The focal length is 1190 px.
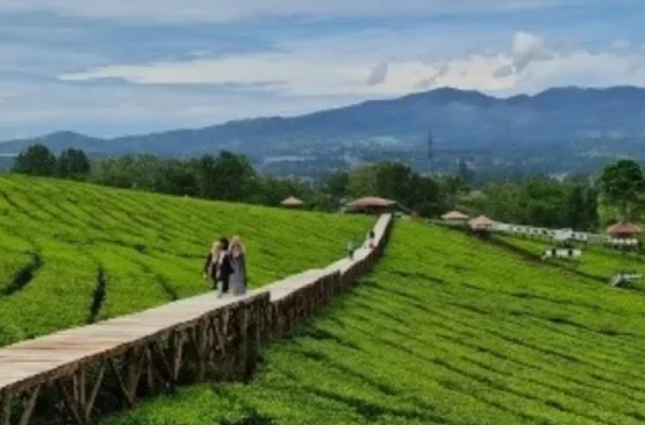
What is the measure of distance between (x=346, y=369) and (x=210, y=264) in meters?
9.32

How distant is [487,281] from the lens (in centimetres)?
7603

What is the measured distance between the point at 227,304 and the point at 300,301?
11681 mm

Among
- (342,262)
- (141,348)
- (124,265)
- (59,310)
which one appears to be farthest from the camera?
(342,262)

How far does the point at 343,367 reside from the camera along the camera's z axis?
1406 inches

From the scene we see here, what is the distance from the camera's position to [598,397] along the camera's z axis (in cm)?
3648

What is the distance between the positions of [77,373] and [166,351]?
6301 millimetres

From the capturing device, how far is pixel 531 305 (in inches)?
2563

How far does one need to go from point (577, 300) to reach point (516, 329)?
2037 centimetres

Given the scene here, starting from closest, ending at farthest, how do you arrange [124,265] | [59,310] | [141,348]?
[141,348]
[59,310]
[124,265]

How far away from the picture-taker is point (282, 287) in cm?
4651

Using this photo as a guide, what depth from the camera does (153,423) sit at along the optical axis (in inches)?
1001

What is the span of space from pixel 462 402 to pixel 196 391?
7.56m

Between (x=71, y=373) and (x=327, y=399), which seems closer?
(x=71, y=373)

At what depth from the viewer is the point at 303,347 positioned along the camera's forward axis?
3947 centimetres

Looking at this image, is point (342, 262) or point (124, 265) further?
point (342, 262)

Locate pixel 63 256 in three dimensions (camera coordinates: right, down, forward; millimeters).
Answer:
(-12147, 2063, 56704)

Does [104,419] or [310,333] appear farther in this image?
[310,333]

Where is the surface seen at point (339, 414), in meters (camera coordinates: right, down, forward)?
(0.40, 4.84, 28.56)

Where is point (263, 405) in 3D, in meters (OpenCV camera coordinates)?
(-1.39, 4.54, 28.01)

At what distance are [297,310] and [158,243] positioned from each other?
28160 mm

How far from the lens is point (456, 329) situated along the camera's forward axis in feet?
163

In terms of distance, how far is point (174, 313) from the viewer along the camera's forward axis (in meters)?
32.7
